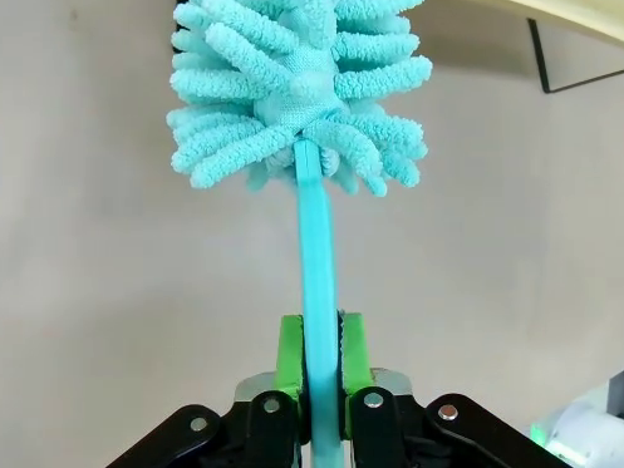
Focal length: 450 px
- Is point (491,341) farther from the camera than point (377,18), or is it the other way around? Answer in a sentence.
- Point (491,341) is the more distant one.
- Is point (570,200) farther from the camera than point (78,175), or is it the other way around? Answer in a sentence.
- Point (570,200) is the more distant one.
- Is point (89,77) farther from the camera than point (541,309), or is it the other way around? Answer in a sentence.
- Point (541,309) is the more distant one.
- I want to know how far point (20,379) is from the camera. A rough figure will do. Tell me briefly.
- Maybe 11 inches.
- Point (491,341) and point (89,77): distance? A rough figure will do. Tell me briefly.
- Around 17 inches.
